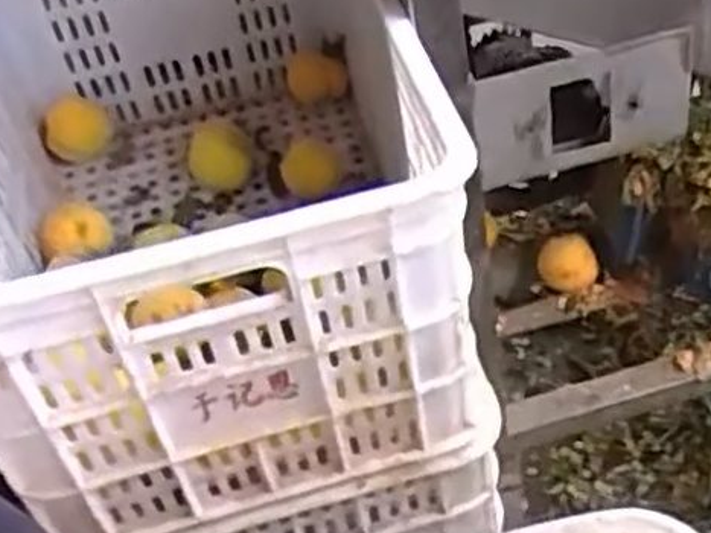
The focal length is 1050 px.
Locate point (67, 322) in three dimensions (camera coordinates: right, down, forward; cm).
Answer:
(-16.7, 3.2, 63.9)

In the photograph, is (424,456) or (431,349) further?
(424,456)

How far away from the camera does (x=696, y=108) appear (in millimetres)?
1180

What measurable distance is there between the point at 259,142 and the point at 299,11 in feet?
0.47

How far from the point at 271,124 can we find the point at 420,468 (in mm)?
473

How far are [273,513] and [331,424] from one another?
101 millimetres

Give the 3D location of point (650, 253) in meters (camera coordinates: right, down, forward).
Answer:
(0.350, -0.015, 1.226)

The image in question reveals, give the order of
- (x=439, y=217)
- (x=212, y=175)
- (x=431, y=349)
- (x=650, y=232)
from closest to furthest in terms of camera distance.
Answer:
(x=439, y=217), (x=431, y=349), (x=212, y=175), (x=650, y=232)

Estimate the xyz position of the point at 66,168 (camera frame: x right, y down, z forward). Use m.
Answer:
(-0.294, -0.102, 1.109)

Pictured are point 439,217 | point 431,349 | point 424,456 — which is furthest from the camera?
point 424,456

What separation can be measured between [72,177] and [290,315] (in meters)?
0.50

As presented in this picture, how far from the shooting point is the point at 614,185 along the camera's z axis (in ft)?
4.03

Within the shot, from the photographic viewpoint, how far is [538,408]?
46.36 inches

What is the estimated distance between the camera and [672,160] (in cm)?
114.1

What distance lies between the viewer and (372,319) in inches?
28.05

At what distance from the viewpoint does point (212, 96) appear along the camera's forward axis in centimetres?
114.9

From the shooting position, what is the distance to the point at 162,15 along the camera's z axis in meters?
1.07

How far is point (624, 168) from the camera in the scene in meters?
1.17

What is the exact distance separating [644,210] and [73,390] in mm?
731

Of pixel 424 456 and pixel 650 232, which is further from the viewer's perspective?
pixel 650 232

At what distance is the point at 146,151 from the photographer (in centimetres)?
112.5

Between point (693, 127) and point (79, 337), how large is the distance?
0.78 m

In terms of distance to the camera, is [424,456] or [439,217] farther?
[424,456]
